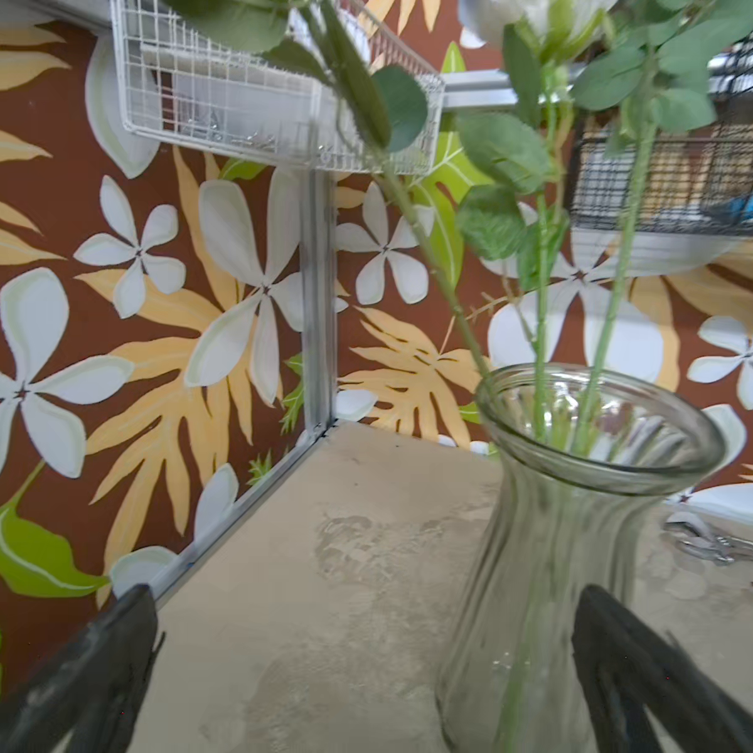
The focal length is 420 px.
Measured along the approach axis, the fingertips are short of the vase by 0.07 metres.
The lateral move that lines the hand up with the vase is 0.09 metres to the right.
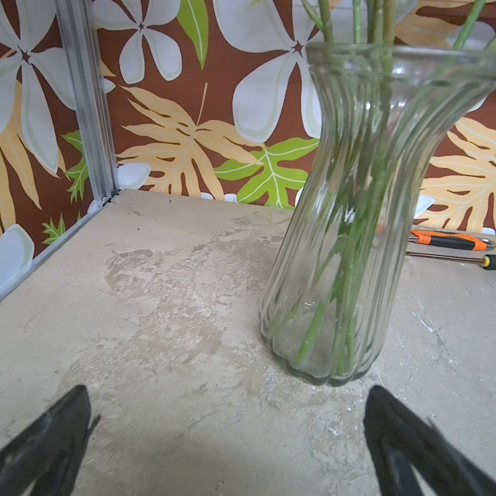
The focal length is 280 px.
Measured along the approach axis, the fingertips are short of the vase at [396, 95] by 0.08 metres.
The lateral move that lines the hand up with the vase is 0.08 metres to the right.
